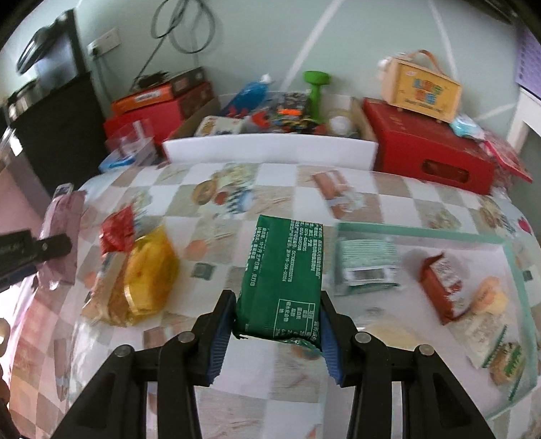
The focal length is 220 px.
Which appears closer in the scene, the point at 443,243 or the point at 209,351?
the point at 209,351

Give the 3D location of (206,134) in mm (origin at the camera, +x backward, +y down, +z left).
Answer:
(-470, -198, 148)

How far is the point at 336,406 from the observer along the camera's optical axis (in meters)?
0.130

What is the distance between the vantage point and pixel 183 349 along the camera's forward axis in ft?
0.212

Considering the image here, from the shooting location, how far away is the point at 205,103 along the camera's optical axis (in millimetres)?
574

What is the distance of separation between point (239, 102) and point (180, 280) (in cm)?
50.2

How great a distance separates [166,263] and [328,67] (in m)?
0.613

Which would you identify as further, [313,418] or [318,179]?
[318,179]

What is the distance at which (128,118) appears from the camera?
0.481m

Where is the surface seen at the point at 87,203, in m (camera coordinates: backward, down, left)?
(-0.354, -0.044, 0.394)

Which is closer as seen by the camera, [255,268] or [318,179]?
[255,268]

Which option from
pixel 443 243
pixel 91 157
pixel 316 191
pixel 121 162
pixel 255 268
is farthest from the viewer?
pixel 91 157

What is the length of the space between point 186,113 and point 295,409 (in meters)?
0.611

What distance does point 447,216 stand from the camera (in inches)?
10.25

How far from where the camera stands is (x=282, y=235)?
124 millimetres

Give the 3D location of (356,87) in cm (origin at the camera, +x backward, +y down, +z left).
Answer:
(-51.7, -38.3, -24.2)

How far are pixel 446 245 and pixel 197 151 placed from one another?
44.7cm

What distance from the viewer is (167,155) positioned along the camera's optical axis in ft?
1.391

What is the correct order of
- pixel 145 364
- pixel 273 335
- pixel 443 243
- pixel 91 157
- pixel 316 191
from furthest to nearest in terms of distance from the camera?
pixel 91 157
pixel 316 191
pixel 443 243
pixel 273 335
pixel 145 364

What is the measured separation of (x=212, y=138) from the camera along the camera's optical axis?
0.382 metres

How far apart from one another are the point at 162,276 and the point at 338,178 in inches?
10.83

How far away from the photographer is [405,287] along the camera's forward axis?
19.8 centimetres

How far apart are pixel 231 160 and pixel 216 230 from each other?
0.181 metres
